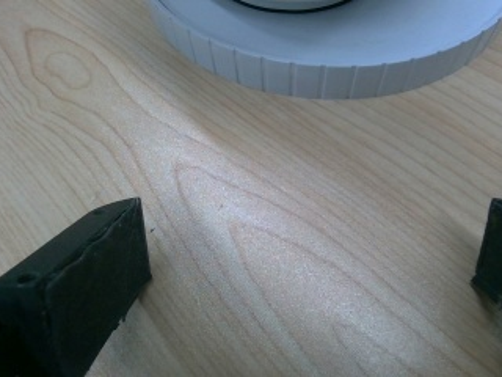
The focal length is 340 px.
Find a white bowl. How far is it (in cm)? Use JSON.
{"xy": [327, 54], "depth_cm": 11.4}
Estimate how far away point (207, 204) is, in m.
0.104
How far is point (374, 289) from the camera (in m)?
0.092
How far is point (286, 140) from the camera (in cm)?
11.4
